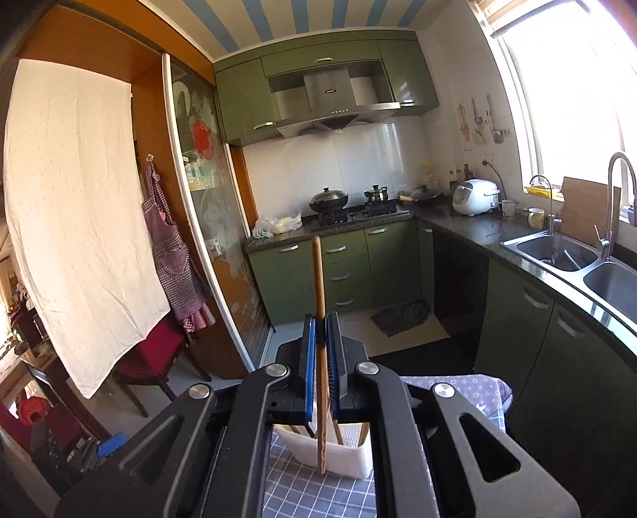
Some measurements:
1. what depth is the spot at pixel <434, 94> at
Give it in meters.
~1.487 meters
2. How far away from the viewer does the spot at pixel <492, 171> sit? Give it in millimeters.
~1274 millimeters
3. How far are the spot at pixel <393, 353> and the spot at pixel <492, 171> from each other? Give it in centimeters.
~143.0 centimeters
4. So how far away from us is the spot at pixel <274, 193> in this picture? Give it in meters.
~2.166 meters
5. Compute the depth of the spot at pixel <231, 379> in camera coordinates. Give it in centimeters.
~155.7 centimeters
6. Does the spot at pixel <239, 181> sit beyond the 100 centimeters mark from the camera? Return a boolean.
true
